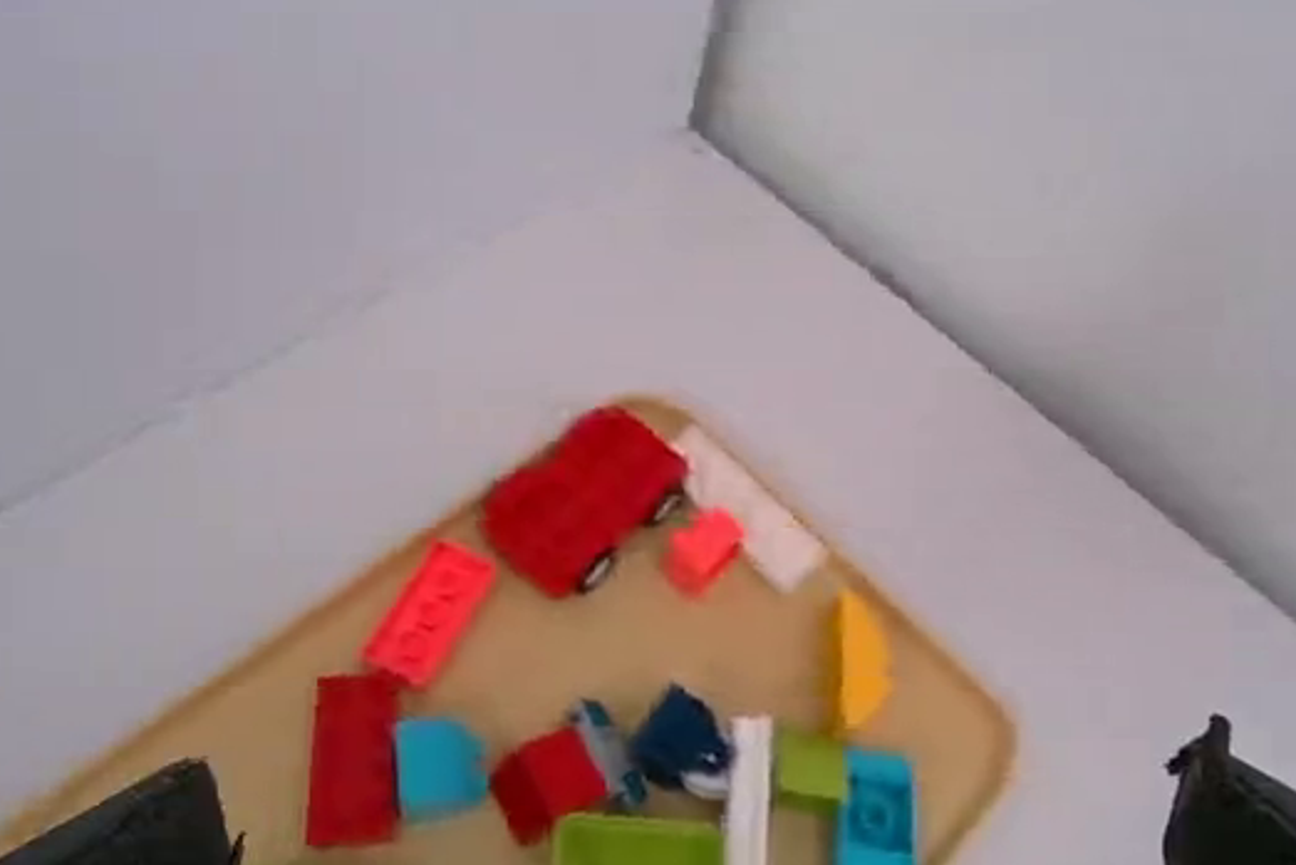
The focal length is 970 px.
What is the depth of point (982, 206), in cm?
55.8
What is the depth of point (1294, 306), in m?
0.466
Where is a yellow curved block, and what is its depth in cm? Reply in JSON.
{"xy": [863, 648], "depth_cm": 43.4}
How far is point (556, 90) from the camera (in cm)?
51.9
